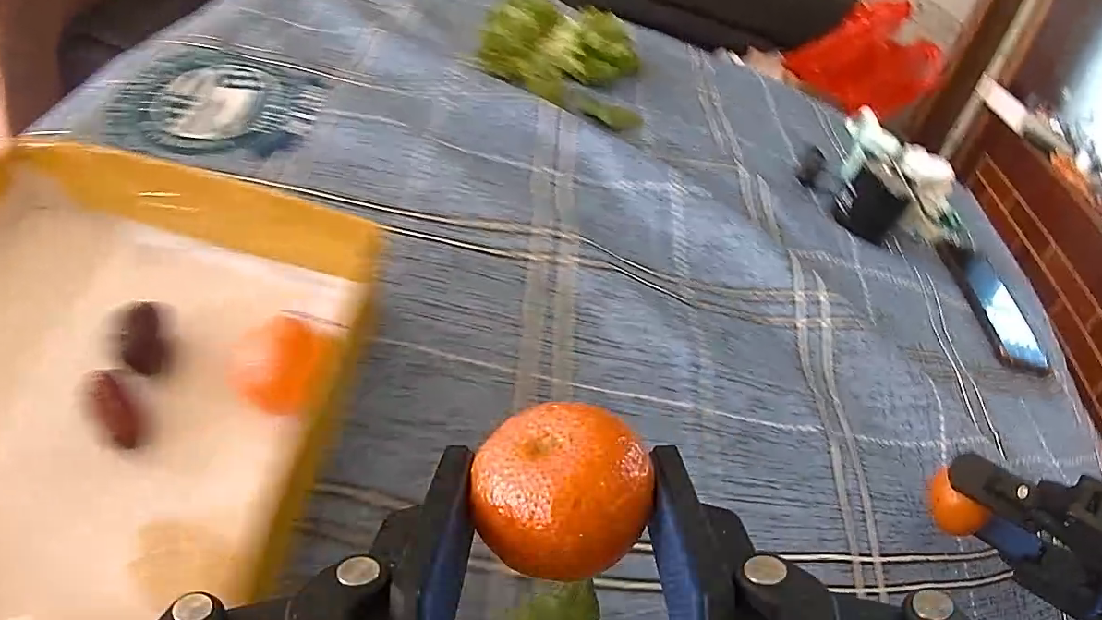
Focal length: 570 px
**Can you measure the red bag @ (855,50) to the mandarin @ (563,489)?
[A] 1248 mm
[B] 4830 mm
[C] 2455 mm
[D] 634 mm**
[A] 1248 mm

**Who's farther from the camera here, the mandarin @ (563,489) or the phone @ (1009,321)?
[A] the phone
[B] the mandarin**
[A] the phone

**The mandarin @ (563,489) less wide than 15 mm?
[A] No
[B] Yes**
[A] No

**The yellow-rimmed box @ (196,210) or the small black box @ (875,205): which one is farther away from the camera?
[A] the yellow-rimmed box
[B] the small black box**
[B] the small black box

